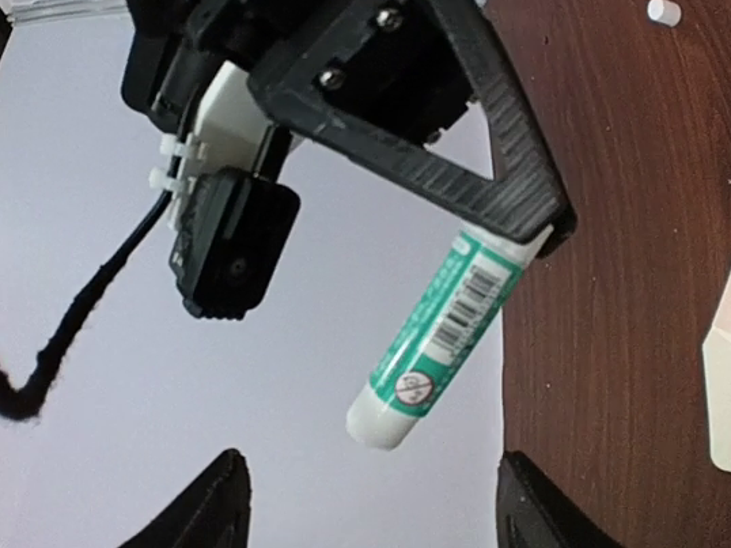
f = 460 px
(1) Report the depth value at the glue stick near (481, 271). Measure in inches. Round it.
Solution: 4 in
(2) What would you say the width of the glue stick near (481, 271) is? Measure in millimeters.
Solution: 17 mm
